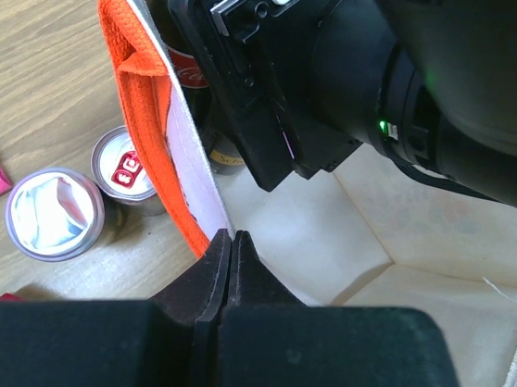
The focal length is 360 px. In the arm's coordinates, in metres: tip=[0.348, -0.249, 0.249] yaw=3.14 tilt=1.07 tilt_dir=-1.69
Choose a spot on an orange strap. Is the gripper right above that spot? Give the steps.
Orange strap: pixel (141, 69)
Where the gripper would land: (200, 250)
Offset right in the picture ~ -0.038 m
Offset up in the picture ~ 0.061 m
Picture right, in the arm's axes = (cos(yaw), sin(yaw)) = (cos(3.14), sin(3.14)) = (-1.000, 0.002)
Picture up, in the arm's axes = (-sin(yaw), cos(yaw)) = (-0.002, -1.000)
Move = offset right * picture right + offset up * picture up = -0.038 * (-1.000, 0.002) + 0.061 * (-0.002, -1.000) = (0.038, -0.061) m
Target = tip + move = (0.348, -0.249) + (0.038, -0.061) = (0.386, -0.310) m
Distance to move = sqrt(0.038**2 + (-0.061)**2) = 0.072 m
Lined up (within 0.02 m)? 0.072 >= 0.02, so no
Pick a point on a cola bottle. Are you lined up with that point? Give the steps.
Cola bottle: pixel (225, 159)
Where the gripper would land: (200, 250)
Offset right in the picture ~ 0.016 m
Offset up in the picture ~ 0.075 m
Picture right, in the arm's axes = (cos(yaw), sin(yaw)) = (cos(3.14), sin(3.14)) = (-1.000, 0.002)
Picture up, in the arm's axes = (-sin(yaw), cos(yaw)) = (-0.002, -1.000)
Move = offset right * picture right + offset up * picture up = 0.016 * (-1.000, 0.002) + 0.075 * (-0.002, -1.000) = (-0.016, -0.075) m
Target = tip + move = (0.348, -0.249) + (-0.016, -0.075) = (0.332, -0.324) m
Distance to move = sqrt((-0.016)**2 + (-0.075)**2) = 0.077 m
Lined up (within 0.02 m)? 0.077 >= 0.02, so no
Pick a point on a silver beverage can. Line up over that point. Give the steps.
Silver beverage can: pixel (58, 215)
Where the gripper would land: (200, 250)
Offset right in the picture ~ -0.092 m
Offset up in the picture ~ 0.017 m
Picture right, in the arm's axes = (cos(yaw), sin(yaw)) = (cos(3.14), sin(3.14)) = (-1.000, 0.002)
Picture up, in the arm's axes = (-sin(yaw), cos(yaw)) = (-0.002, -1.000)
Move = offset right * picture right + offset up * picture up = -0.092 * (-1.000, 0.002) + 0.017 * (-0.002, -1.000) = (0.092, -0.017) m
Target = tip + move = (0.348, -0.249) + (0.092, -0.017) = (0.440, -0.266) m
Distance to move = sqrt(0.092**2 + (-0.017)**2) = 0.094 m
Lined up to begin with (within 0.02 m)? 0.094 >= 0.02, so no
